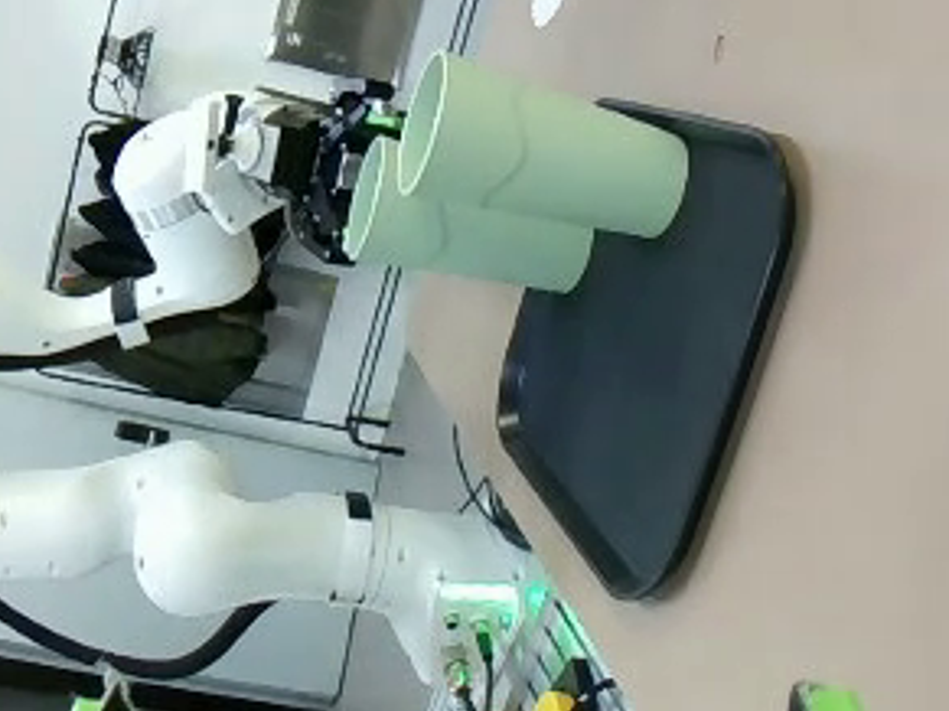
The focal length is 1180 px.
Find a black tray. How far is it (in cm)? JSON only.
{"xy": [627, 376], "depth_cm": 71.0}
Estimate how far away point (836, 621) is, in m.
0.467
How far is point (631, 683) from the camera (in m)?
0.626
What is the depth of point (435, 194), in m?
0.652
